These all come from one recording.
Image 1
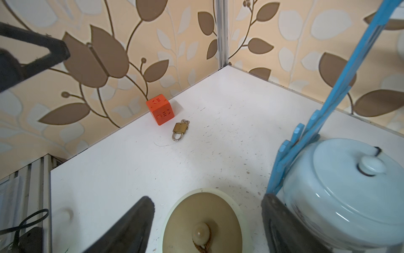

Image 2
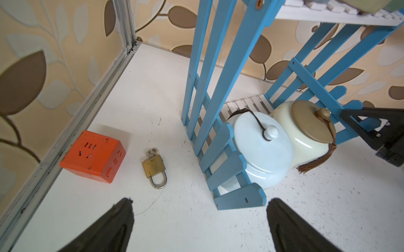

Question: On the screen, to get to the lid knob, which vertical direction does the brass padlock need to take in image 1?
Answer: Down.

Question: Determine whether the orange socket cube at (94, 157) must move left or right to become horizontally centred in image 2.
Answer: Right.

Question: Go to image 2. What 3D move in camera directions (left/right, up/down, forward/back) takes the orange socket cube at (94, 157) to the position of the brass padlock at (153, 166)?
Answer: Right by 7.0 centimetres, down by 3.0 centimetres and forward by 5.9 centimetres.

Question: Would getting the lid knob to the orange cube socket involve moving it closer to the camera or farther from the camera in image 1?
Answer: Farther.

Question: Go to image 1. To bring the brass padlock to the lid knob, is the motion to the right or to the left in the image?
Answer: Right.

